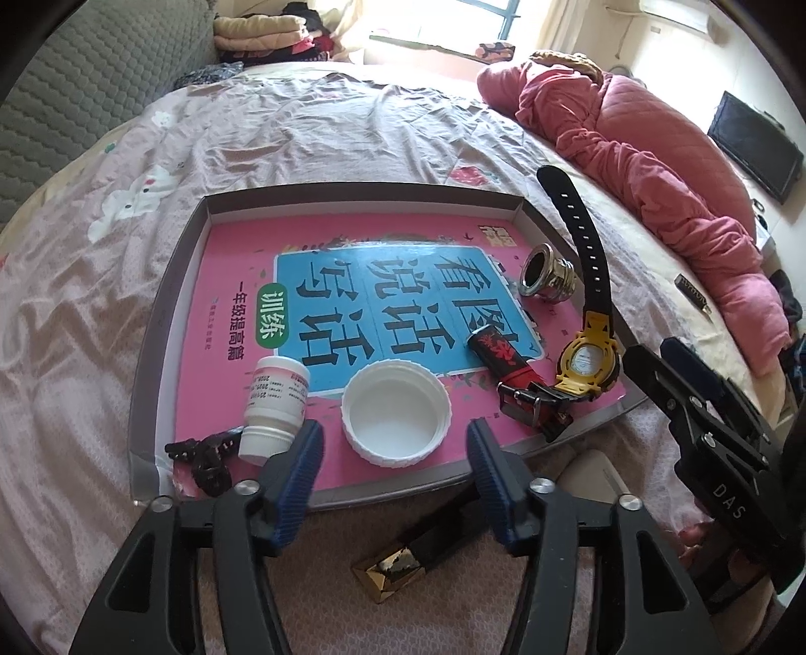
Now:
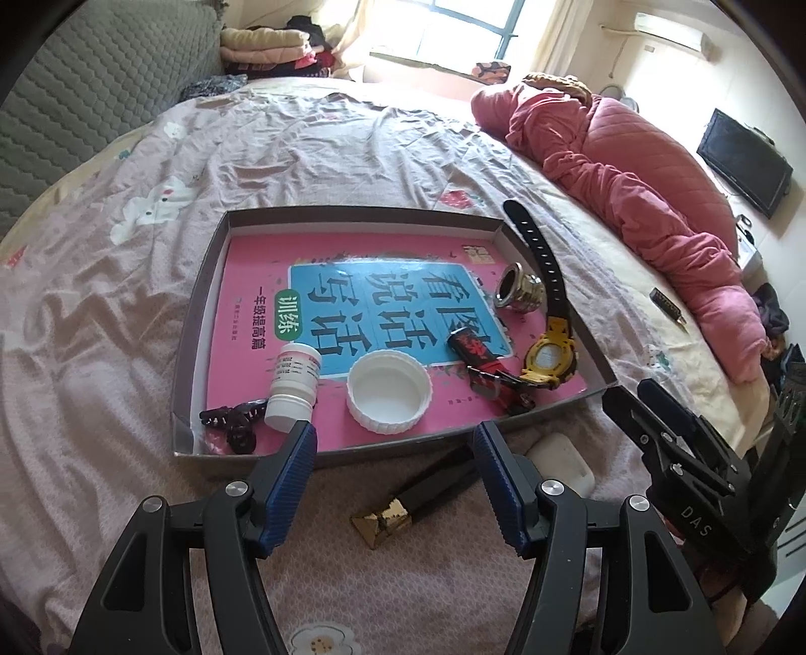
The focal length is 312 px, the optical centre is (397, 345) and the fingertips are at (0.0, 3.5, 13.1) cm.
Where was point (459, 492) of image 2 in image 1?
[483, 531]
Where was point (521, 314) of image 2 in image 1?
[551, 305]
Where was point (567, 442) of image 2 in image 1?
[605, 460]
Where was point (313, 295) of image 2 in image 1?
[303, 289]
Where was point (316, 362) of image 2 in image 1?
[301, 379]
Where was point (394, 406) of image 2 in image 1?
[403, 431]
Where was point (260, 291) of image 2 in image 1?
[240, 287]
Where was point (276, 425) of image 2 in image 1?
[253, 461]
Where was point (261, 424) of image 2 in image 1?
[236, 461]
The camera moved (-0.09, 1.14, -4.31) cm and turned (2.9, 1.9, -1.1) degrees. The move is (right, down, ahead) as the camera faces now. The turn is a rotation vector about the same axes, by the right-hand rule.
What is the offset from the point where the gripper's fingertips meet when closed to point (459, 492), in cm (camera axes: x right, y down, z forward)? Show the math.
Same point in image 1: (483, 531)
Lens distortion: too large to triangulate
Depth ≈ 17.1 cm
Right of the camera ≈ 3.8 cm
Down from the camera ≈ 8.9 cm
Offset = (right, down, depth) - fingertips = (3.8, 8.9, 17.1) - (0.0, 3.5, 13.1) = (3.8, 5.4, 4.0) cm
Between the fingers? no
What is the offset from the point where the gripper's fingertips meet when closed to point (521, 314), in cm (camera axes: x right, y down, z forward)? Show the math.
Same point in image 1: (551, 305)
Lens distortion: too large to triangulate
Depth ≈ 27.4 cm
Right of the camera ≈ 11.6 cm
Down from the camera ≈ -2.9 cm
Offset = (right, down, depth) - fingertips = (11.6, -2.9, 27.4) - (0.0, 3.5, 13.1) = (11.6, -6.4, 14.3) cm
Between the fingers? no
